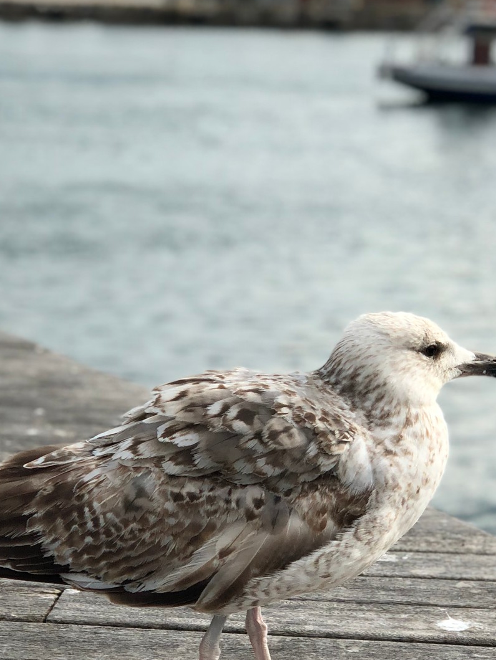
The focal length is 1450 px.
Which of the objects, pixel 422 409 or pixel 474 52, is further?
pixel 474 52

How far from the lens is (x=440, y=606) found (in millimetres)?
4237

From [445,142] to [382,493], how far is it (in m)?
49.1

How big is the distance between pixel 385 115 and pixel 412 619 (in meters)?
58.2

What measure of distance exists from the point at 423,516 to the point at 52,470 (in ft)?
6.94

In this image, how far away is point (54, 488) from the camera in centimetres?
330

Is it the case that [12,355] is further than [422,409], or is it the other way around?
[12,355]

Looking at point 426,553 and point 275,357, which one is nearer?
point 426,553

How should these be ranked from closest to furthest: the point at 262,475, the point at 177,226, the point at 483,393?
the point at 262,475, the point at 483,393, the point at 177,226

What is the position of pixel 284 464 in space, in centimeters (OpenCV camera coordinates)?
(8, 29, 315)

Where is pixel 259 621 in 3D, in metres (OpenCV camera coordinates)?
(0.03, 0.69, 3.41)

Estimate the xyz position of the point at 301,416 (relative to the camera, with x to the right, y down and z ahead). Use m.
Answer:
(0.12, 0.19, 3.19)

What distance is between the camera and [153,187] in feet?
120

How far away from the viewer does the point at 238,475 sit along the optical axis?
10.3ft

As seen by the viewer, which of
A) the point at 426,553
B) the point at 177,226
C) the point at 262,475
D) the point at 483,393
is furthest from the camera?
the point at 177,226

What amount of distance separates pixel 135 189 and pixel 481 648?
33.0 meters

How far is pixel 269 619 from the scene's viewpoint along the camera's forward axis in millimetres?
4181

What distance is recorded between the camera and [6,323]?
1958cm

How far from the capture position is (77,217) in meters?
30.6

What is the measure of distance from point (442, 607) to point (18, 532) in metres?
1.50

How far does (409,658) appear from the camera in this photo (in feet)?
12.6

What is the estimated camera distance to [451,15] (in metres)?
62.1

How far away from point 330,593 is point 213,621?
117 cm
